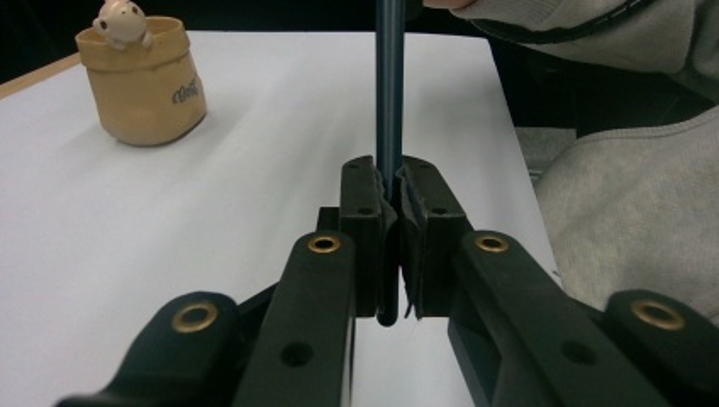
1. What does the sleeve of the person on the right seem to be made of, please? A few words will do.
Soft grey fabric
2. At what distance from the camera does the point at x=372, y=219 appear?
8 centimeters
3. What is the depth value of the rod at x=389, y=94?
10 centimeters
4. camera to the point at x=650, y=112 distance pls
37 centimeters
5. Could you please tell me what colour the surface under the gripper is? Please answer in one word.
White
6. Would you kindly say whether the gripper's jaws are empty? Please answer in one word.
No
